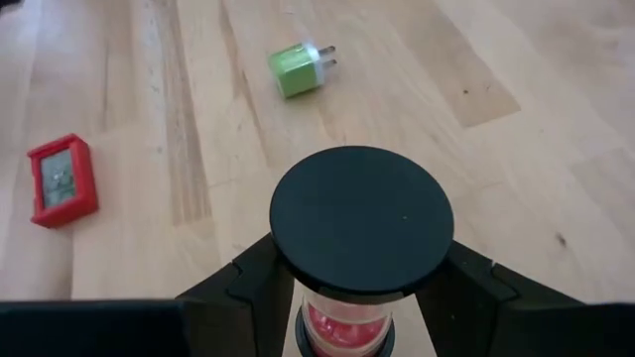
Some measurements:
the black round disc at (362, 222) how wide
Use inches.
1.8 in
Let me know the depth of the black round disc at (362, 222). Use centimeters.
8.1 cm
